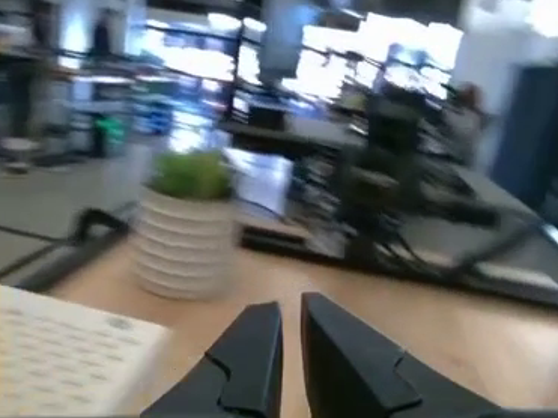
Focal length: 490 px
Give the depth of the point at 142,277 relative to the camera. 58.0 centimetres
what is distance of the point at 80,199 to the camera 372.8 centimetres
At what distance from the camera does the point at 459,370 appear? 53.8 centimetres
Which is at less depth: the point at 83,224 or the point at 41,272? the point at 41,272
Which of the point at 157,241 and the point at 304,127 is the camera farther from? the point at 304,127
how far between the point at 142,277 and the point at 459,370 37.6 centimetres
